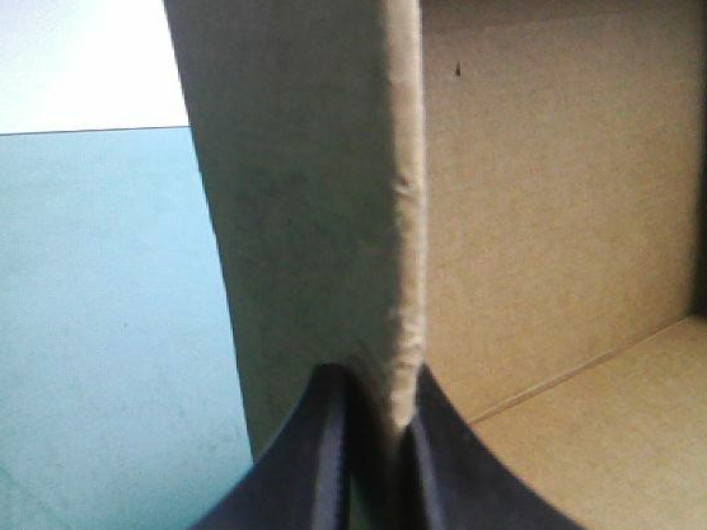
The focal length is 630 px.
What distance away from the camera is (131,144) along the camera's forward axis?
49.6cm

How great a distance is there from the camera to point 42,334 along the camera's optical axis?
15.34 inches

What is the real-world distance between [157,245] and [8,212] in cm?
9.5

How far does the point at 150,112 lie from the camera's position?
0.52m

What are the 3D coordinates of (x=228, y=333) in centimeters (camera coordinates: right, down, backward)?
(-8.5, 4.7, -43.4)

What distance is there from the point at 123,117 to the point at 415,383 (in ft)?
1.55

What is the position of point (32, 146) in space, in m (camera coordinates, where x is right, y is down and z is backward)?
(-0.232, -0.086, -0.462)

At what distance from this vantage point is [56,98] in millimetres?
495

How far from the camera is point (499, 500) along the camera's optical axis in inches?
2.88

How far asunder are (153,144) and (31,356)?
0.20m

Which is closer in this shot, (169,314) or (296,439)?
(296,439)

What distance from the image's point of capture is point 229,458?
388mm

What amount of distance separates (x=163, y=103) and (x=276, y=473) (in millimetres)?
502

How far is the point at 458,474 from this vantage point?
0.08 m

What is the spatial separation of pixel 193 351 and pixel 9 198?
163 millimetres

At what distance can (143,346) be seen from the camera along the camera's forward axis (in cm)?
40.8

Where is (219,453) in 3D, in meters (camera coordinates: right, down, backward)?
(-0.081, 0.114, -0.388)

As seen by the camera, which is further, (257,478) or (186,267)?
(186,267)

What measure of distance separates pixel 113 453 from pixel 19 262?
5.50 inches

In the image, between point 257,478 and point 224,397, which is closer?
point 257,478

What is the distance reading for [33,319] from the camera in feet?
1.29
